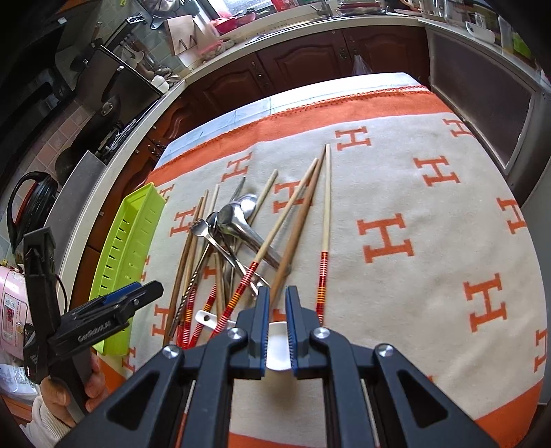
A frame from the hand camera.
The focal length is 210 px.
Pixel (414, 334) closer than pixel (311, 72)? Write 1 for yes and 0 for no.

1

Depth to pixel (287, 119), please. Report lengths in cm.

Approximately 32.0 cm.

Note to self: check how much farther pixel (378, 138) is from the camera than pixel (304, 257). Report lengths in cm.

Approximately 3.2 cm.

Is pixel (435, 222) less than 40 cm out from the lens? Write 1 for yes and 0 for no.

1

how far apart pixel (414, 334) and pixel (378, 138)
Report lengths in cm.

Approximately 22.9 cm.

